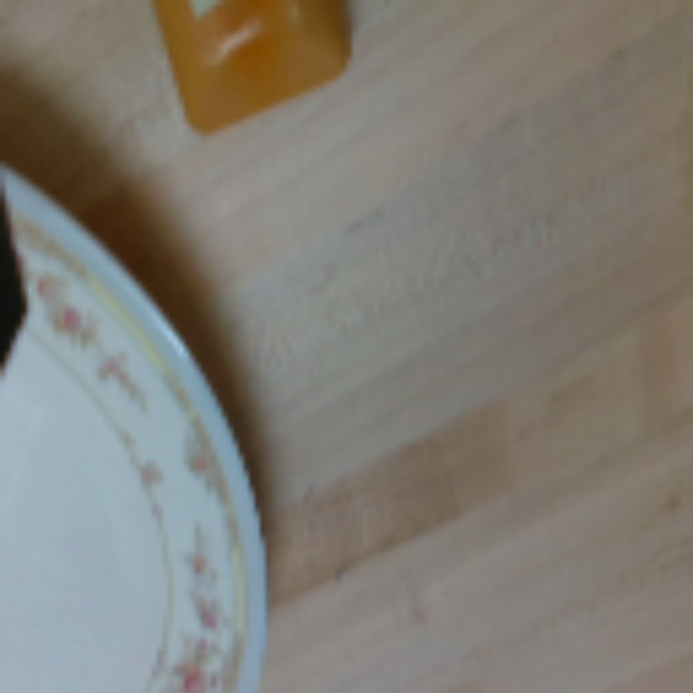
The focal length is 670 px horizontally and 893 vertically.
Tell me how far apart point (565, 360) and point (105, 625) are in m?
0.19

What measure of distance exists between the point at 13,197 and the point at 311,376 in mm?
99

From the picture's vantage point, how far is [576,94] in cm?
19.8

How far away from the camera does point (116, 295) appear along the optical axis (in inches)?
7.99

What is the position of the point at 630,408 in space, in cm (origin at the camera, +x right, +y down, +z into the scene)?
(10.0, 1.7, 23.7)

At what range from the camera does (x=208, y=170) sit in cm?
20.4

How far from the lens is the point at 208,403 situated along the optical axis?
0.21 metres

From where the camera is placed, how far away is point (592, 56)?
19.5 cm

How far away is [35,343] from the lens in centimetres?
21.8

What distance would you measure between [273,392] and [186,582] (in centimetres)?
6.5

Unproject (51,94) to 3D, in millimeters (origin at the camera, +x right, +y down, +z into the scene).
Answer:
(-86, -55, 197)

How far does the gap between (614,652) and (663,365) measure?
102 mm

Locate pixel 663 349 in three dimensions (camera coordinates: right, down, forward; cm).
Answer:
(10.7, 0.1, 22.9)

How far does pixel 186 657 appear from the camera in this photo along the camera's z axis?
0.857 feet

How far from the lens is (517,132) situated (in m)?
0.20

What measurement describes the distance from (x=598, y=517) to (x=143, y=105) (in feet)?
0.63

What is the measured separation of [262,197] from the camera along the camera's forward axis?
208 mm

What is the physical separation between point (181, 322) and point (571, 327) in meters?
0.13
